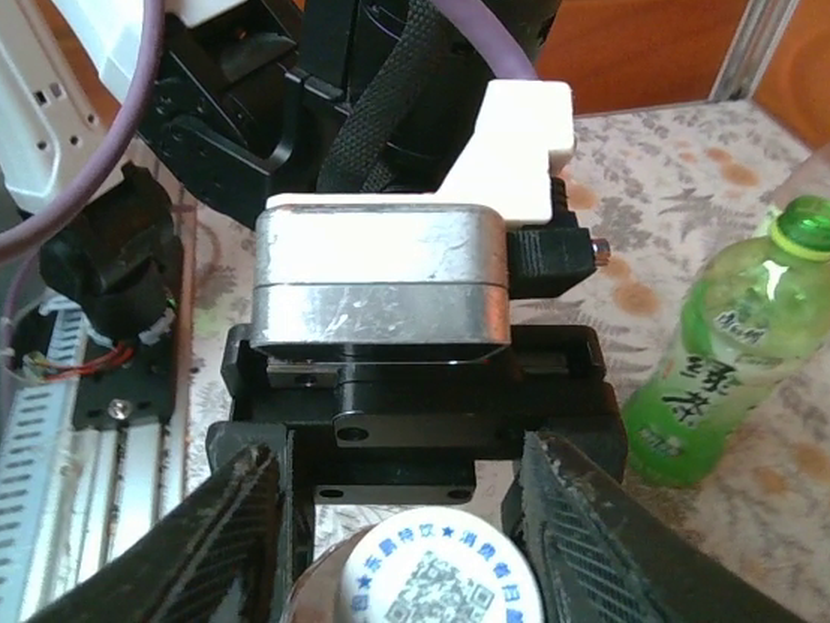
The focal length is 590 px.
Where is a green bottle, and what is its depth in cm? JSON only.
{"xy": [763, 307], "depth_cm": 27.5}
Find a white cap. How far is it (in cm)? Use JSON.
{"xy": [433, 563], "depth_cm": 8.0}
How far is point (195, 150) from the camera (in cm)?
22.0
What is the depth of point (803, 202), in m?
0.266
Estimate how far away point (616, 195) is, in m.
0.623
